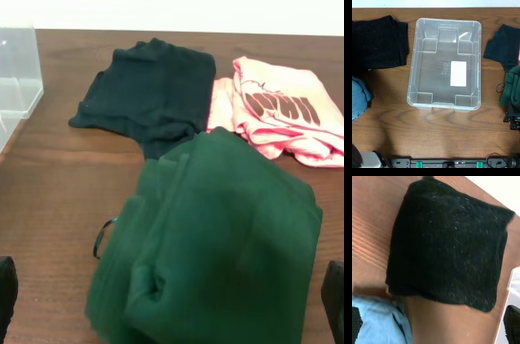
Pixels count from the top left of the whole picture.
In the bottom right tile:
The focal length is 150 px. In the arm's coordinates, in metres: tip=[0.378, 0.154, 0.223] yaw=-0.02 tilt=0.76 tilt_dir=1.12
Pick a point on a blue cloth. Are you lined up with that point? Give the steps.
Blue cloth: at (379, 319)
Spot straight below the gripper: (388, 301)
Offset right in the image: about -0.013 m
Offset up in the image: about -0.027 m
Image right, in the arm's axes = (cos(yaw), sin(yaw)) = (cos(-0.02), sin(-0.02)) = (1.000, -0.020)
Image up, in the arm's axes = (-sin(yaw), cos(yaw)) = (0.020, 1.000)
Move = offset right * image right + offset up * image up = -0.013 * (1.000, -0.020) + (-0.027) * (0.020, 1.000) = (-0.014, -0.027) m
New position = tip + move = (0.378, 0.154) + (-0.014, -0.027) = (0.364, 0.127) m
Length of the move = sqrt((-0.014)^2 + (-0.027)^2) = 0.030 m
Lined up (within 0.02 m)? 0.030 >= 0.02, so no
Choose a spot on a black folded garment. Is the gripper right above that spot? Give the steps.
Black folded garment: at (451, 246)
Spot straight below the gripper: (388, 301)
Offset right in the image: about 0.125 m
Offset up in the image: about 0.114 m
Image right, in the arm's axes = (cos(yaw), sin(yaw)) = (cos(-0.02), sin(-0.02)) = (1.000, -0.020)
Image up, in the arm's axes = (-sin(yaw), cos(yaw)) = (0.020, 1.000)
Move = offset right * image right + offset up * image up = 0.125 * (1.000, -0.020) + 0.114 * (0.020, 1.000) = (0.127, 0.112) m
New position = tip + move = (0.378, 0.154) + (0.127, 0.112) = (0.505, 0.266) m
Length of the move = sqrt(0.127^2 + 0.112^2) = 0.169 m
Lined up (within 0.02 m)? 0.169 >= 0.02, so no
